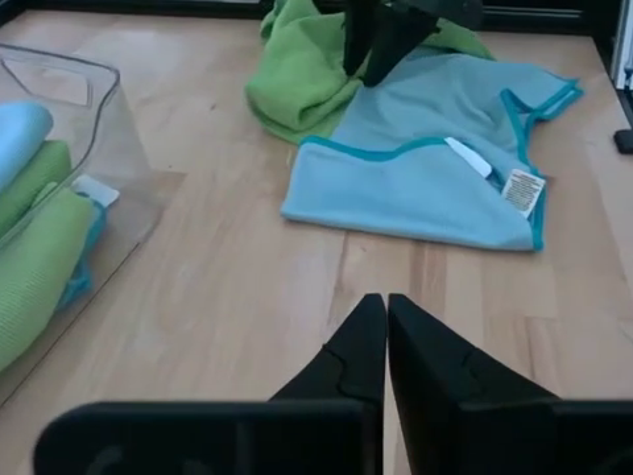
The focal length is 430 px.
> Camera-to-point (617, 351) range?
[a] 45.8 cm
[b] 11.8 cm
[c] 23.3 cm
c
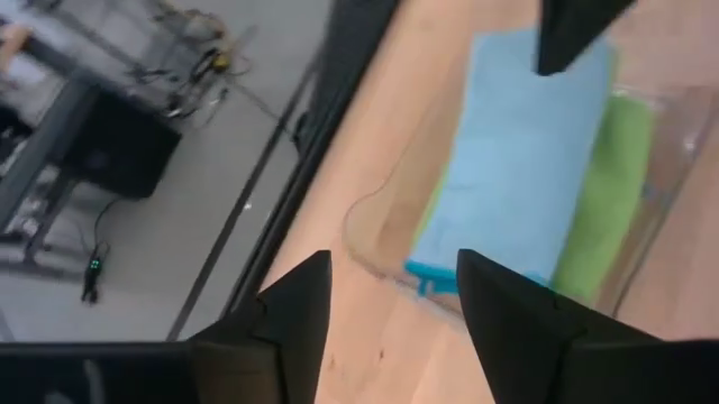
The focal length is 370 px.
> Camera-to-point (529, 385) range?
[a] 6.9 cm
[b] 3.9 cm
[c] 12.1 cm
a
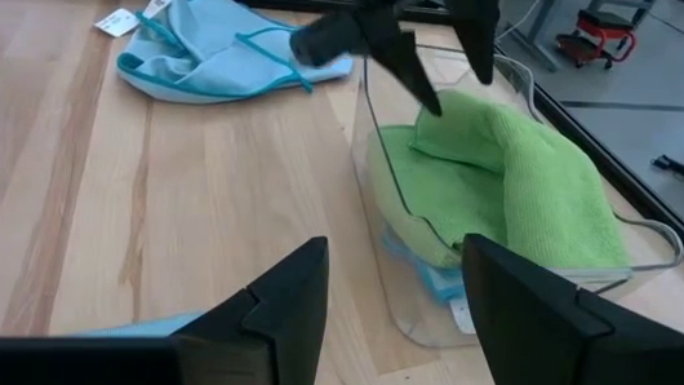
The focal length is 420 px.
> Camera-to-point (398, 337) range?
[a] 14.0 cm
[b] 28.7 cm
[c] 58.5 cm
b
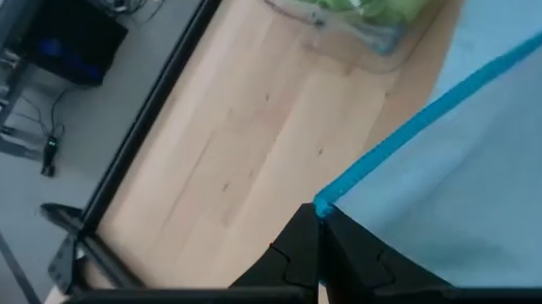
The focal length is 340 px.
> Camera-to-point (205, 176) range?
[a] 186.6 cm
[b] 401.4 cm
[c] 86.7 cm
[d] 40.3 cm
d
